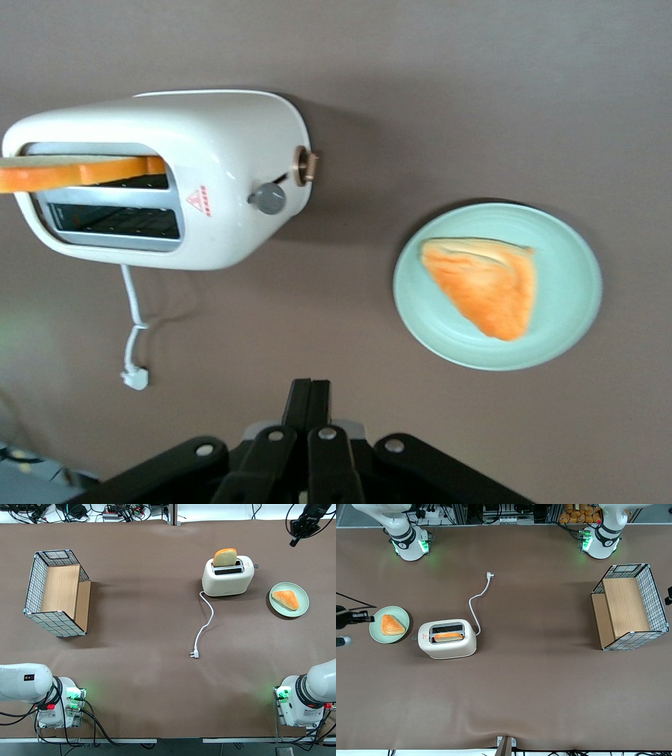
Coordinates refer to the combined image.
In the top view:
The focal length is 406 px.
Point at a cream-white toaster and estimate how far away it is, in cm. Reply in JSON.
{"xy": [168, 177], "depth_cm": 30.1}
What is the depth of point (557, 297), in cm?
41.7
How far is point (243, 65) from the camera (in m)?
0.409
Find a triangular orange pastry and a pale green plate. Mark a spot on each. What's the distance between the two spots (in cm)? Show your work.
Triangular orange pastry: at (485, 283), depth ≈ 39.3 cm
Pale green plate: at (567, 315), depth ≈ 41.9 cm
Gap across the image ≈ 10.2 cm
Depth gap = 41.9 − 39.3 = 2.6 cm
Total distance = √(gap across the image² + depth gap²) = √(10.2² + 2.6²) = 10.5 cm
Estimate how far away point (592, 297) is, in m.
0.400
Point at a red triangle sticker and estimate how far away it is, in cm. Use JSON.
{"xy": [199, 199], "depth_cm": 29.6}
